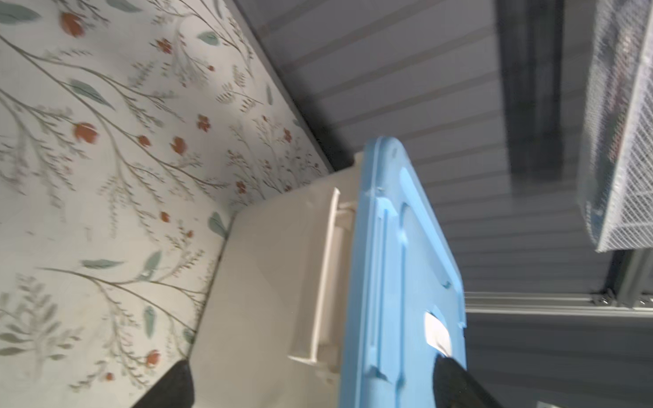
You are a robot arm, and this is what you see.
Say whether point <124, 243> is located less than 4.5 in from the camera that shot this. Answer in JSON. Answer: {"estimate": false}
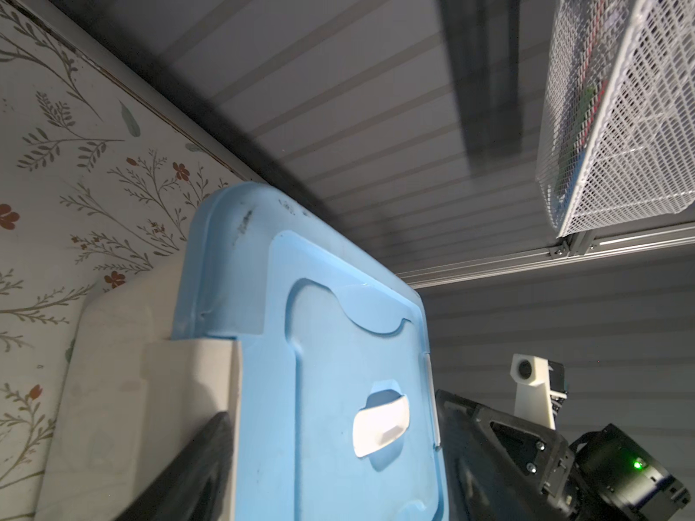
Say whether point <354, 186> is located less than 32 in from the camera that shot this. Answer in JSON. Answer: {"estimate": true}
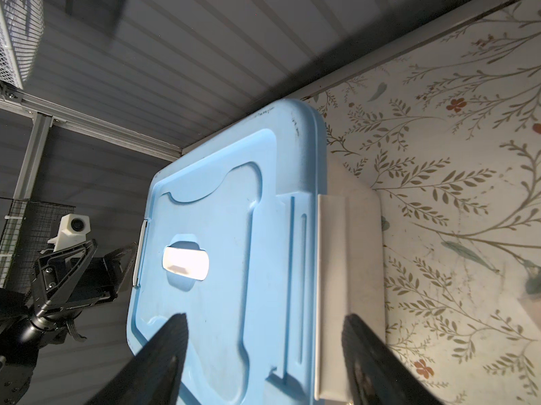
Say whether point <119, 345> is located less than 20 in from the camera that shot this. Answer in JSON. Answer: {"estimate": false}
